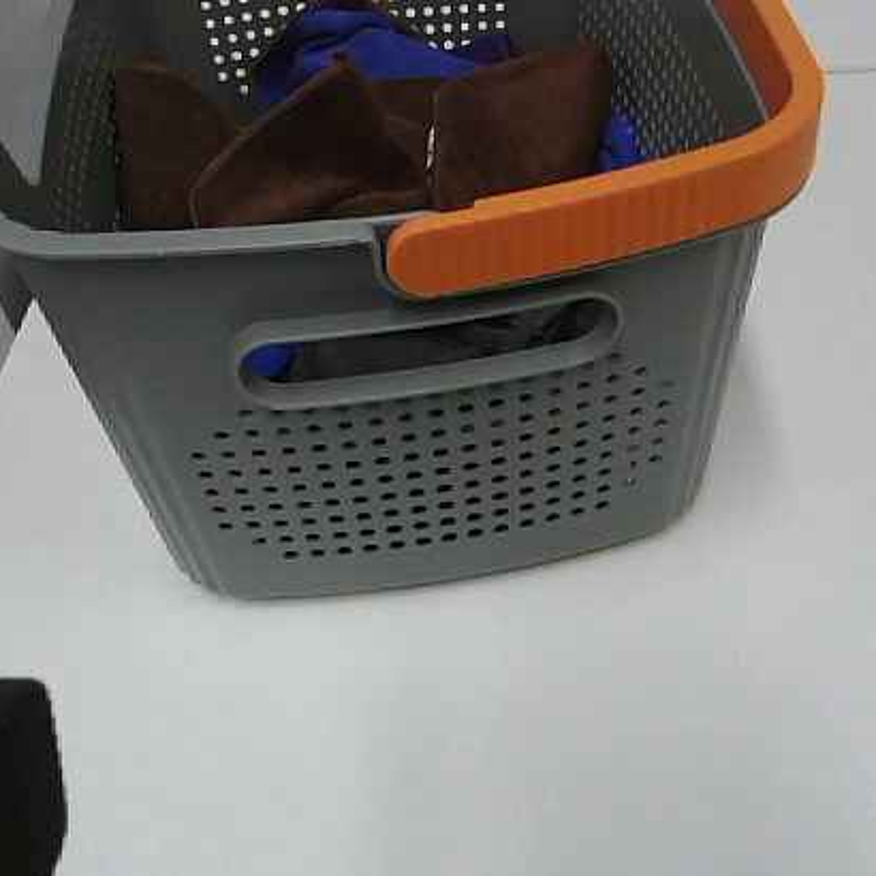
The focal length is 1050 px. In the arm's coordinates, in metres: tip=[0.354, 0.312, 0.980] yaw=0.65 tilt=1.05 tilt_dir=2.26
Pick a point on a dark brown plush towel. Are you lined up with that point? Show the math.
Dark brown plush towel: pixel (357, 139)
Where the gripper would land if lowered straight down: below the picture
Error right in the picture ~ -0.058 m
Error up in the picture ~ 0.365 m
Picture right, in the arm's axes = (cos(yaw), sin(yaw)) = (cos(0.65), sin(0.65)) = (0.796, 0.605)
Picture up, in the arm's axes = (-sin(yaw), cos(yaw)) = (-0.605, 0.796)
Move = error right * picture right + error up * picture up = -0.058 * (0.796, 0.605) + 0.365 * (-0.605, 0.796) = (-0.267, 0.255) m
Goal = tip + move = (0.354, 0.312) + (-0.267, 0.255) = (0.087, 0.567) m
Distance to move = sqrt((-0.267)**2 + 0.255**2) = 0.369 m
Lined up (within 0.02 m)? 0.369 >= 0.02, so no
